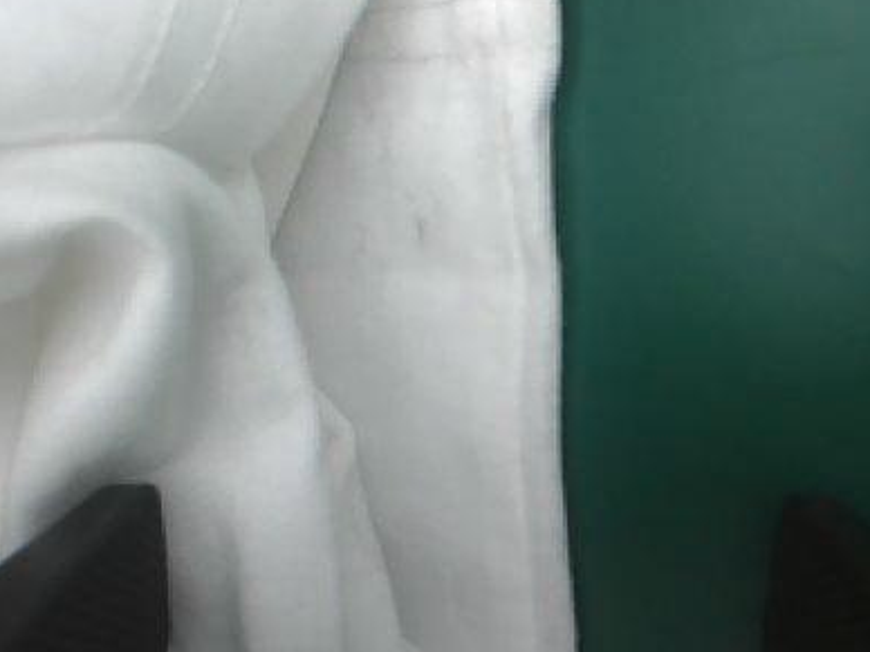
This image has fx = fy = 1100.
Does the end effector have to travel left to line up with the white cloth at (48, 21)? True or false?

true

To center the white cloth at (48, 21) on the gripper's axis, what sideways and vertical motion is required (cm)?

left by 4.1 / up by 5.8

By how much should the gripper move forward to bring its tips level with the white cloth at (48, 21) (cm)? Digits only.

0.6

